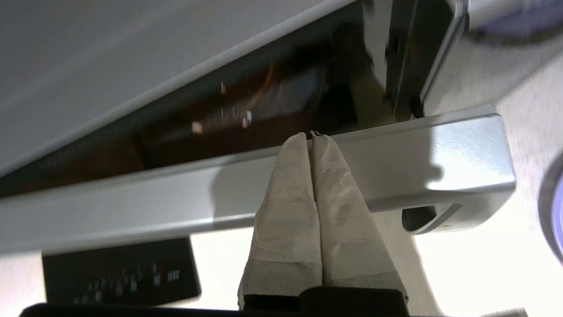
From this vantage point, how far off is point (51, 283)? Answer: around 21.1 inches
How far apart, point to point, are point (517, 224) and point (498, 270)? Answer: around 2.2 inches
What depth would a depth sensor at the camera report for point (487, 303)? Answer: around 13.0 inches
Let me know the depth of point (517, 224). Answer: around 12.8 inches
whether point (459, 285) is farther from the viewer than point (161, 274)
Yes or no? Answer: no
Camera-to-point (419, 265) range? Answer: around 13.9 inches
distance camera point (498, 270) Answer: around 12.9 inches
Point (51, 283) to point (487, 303), how far? Answer: around 27.0 inches
